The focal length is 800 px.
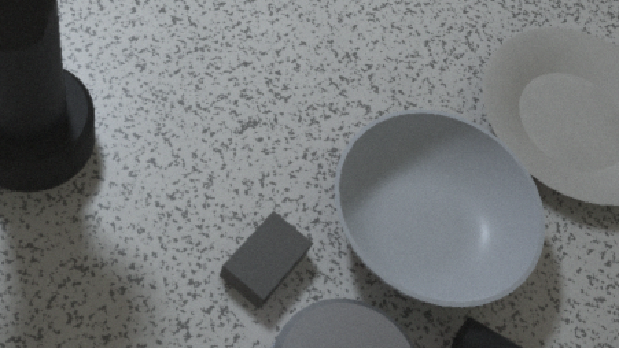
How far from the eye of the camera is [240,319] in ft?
1.538

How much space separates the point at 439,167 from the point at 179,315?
0.652ft

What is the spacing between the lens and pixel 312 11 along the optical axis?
23.24 inches

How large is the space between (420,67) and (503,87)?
6.0cm

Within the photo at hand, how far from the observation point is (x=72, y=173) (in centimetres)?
47.8

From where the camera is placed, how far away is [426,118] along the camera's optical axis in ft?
1.720

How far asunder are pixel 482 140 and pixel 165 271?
0.220 metres

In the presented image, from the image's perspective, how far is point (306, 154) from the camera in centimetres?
53.1

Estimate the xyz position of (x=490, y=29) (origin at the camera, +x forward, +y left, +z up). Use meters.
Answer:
(0.619, -0.138, 0.111)

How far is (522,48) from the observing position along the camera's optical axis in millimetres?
597

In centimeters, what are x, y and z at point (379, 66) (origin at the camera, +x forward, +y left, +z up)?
(57.9, -5.0, 7.8)

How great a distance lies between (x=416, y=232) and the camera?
517 mm

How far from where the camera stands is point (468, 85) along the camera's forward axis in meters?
0.588

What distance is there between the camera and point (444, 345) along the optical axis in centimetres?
48.9

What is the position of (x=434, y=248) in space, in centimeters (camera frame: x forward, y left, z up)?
(51.4, -7.9, -4.7)
